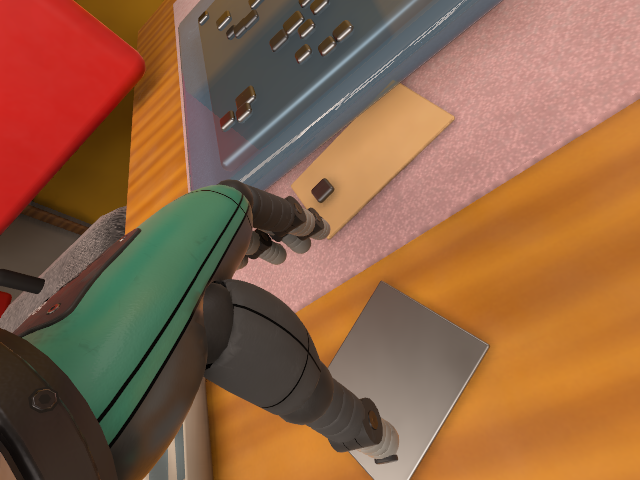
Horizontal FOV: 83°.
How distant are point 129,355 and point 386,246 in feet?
0.672

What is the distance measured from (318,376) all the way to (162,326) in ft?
0.185

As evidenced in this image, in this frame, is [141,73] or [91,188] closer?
[141,73]

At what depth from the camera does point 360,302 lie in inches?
10.12

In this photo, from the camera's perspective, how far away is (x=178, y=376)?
0.078 m

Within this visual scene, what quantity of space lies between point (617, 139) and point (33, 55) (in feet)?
2.588

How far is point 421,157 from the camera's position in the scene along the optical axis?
0.881 feet

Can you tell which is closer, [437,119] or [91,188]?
[437,119]

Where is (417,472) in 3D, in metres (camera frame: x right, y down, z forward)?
(0.053, 0.126, 0.197)

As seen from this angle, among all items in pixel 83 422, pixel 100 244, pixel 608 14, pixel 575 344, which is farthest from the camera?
pixel 100 244

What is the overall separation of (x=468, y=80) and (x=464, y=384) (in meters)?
0.213

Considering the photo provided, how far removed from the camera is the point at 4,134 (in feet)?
2.228

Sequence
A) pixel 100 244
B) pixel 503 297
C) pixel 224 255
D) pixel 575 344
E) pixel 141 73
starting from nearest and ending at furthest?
pixel 224 255
pixel 575 344
pixel 503 297
pixel 100 244
pixel 141 73

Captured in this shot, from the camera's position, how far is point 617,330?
0.171 meters

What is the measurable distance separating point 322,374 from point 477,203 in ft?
0.543

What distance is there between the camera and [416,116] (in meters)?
0.281

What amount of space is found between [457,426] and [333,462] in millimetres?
82

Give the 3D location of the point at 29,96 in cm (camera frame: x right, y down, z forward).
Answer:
(-51.3, -25.3, 64.2)

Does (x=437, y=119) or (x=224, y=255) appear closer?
(x=224, y=255)

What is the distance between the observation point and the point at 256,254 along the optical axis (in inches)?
8.66

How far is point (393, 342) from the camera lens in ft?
0.751

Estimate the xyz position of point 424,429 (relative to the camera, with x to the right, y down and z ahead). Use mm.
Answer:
(58, 104, 200)

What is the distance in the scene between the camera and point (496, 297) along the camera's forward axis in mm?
207
